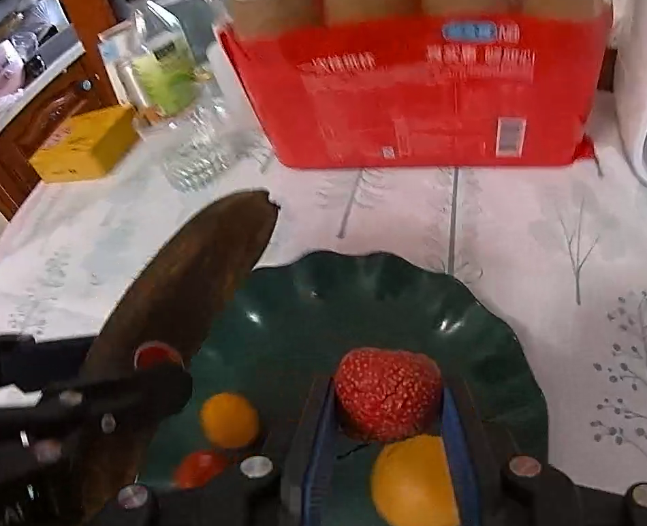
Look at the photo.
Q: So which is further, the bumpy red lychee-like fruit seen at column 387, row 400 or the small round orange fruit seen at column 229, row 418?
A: Farther: the small round orange fruit
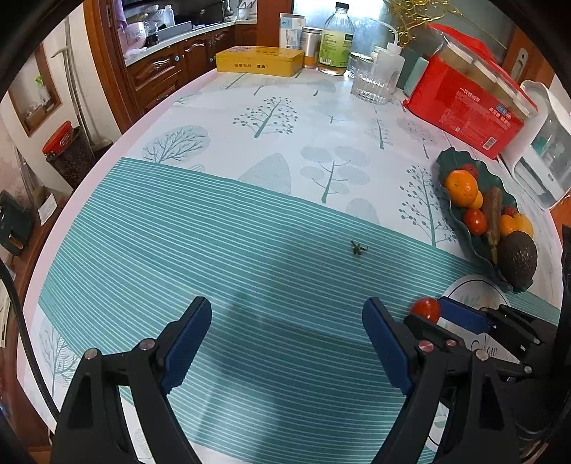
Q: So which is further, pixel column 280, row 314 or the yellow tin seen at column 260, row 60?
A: Farther: the yellow tin seen at column 260, row 60
